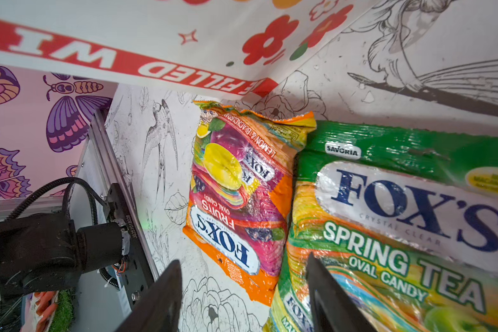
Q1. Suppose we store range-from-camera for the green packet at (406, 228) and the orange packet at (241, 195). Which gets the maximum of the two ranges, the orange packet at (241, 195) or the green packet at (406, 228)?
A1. the orange packet

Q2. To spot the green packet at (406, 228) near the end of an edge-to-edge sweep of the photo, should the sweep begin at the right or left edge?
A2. left

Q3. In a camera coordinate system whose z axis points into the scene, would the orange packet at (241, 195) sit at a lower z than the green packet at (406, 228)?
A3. no

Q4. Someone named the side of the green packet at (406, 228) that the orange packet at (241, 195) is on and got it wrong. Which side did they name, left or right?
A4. right

